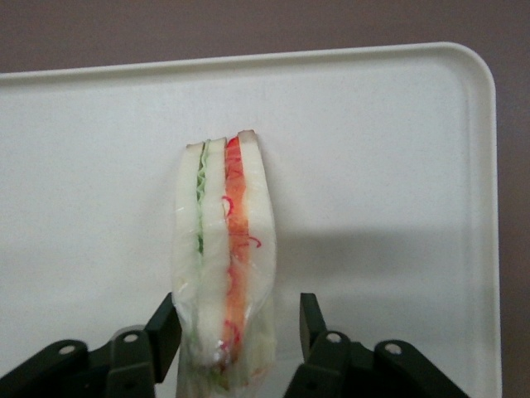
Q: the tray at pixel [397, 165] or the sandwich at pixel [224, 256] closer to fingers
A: The sandwich.
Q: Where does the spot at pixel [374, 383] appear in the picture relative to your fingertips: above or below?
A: Below.
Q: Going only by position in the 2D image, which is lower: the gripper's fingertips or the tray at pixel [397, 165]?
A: The gripper's fingertips.
